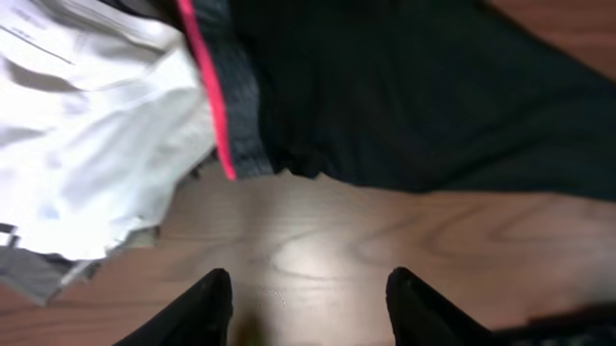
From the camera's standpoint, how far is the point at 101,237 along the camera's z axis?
248 millimetres

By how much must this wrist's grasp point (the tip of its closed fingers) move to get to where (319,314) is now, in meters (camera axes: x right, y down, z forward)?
(0.013, 0.152, 0.314)

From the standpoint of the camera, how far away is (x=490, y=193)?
0.402m

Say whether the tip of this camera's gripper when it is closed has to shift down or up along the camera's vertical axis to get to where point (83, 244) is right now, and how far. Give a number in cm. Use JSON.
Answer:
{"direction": "down", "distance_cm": 2.3}

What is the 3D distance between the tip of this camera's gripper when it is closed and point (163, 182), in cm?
20.3

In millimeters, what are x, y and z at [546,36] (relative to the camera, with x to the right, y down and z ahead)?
(277, -161, 362)

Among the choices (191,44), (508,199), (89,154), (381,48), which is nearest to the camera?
(89,154)

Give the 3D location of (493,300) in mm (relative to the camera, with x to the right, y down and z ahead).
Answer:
(263, 183, 444)

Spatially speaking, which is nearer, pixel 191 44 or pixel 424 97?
pixel 191 44

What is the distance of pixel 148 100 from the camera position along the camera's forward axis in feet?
0.800

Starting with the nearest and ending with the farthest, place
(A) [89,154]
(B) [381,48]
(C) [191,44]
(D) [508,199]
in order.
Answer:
(A) [89,154], (C) [191,44], (B) [381,48], (D) [508,199]

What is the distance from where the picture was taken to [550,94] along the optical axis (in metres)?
0.378

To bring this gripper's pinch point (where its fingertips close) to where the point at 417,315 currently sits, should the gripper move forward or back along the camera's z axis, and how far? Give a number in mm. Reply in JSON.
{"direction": "back", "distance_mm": 23}

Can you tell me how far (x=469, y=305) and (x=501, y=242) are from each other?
0.331 feet

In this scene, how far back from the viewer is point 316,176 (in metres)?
0.363

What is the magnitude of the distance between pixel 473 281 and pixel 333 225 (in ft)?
0.726

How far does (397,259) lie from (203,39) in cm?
33.8

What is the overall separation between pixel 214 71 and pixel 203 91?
0.076 ft

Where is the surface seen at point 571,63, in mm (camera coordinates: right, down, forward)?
(315, -132, 372)

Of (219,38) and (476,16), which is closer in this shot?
(219,38)

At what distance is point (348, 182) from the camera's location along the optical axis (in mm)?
370

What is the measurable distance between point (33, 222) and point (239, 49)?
21.9 centimetres

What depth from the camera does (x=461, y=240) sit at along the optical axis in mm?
412

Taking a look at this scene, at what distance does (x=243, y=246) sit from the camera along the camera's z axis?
372mm

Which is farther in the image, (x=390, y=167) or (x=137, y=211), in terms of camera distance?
(x=390, y=167)

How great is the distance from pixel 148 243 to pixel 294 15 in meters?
0.284

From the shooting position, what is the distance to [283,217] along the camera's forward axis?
1.215 ft
